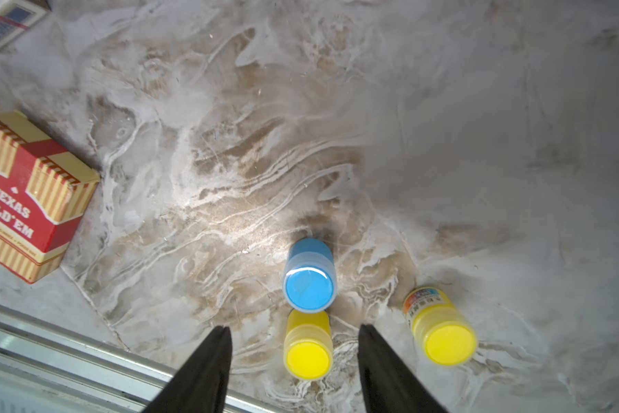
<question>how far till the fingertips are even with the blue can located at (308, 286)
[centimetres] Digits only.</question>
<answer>4.2</answer>
